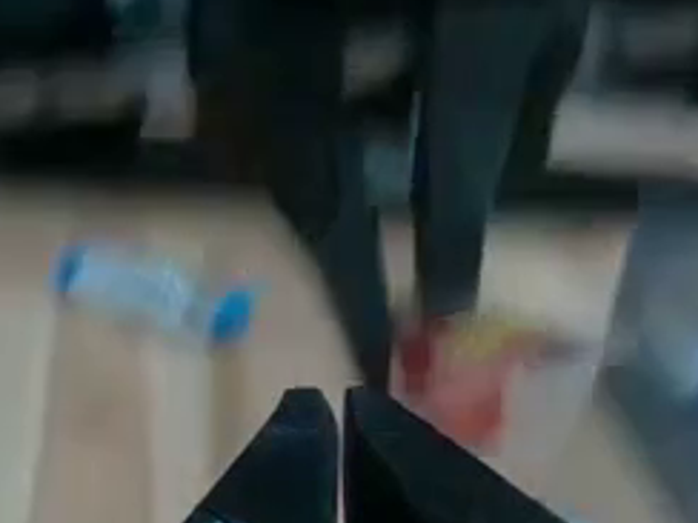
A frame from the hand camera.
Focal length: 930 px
Prompt: Between the spot at 195,198 and the spot at 273,275, what's the distance in cm? No need to be exact.
Response: 9cm

Prompt: Between the spot at 281,327 and the spot at 215,352, what's the distance in cm? No need to be exact.
Response: 4cm

Prompt: Between the spot at 30,452 and the spot at 330,510, what's the distance in cm? No need to be exact.
Response: 30cm

Prompt: how about the spot at 281,327, is it farther than 100cm from the camera
(Y/N)
Response: N

Prompt: Which one is farther, camera-wise: the spot at 273,275 or the spot at 30,452?
Response: the spot at 273,275

Prompt: Depth comparison between the spot at 215,352 and the spot at 330,510: which is farther?
Response: the spot at 215,352

Prompt: Depth estimate for the spot at 195,198, please. Answer in cm. No need to be exact.
Response: 54cm

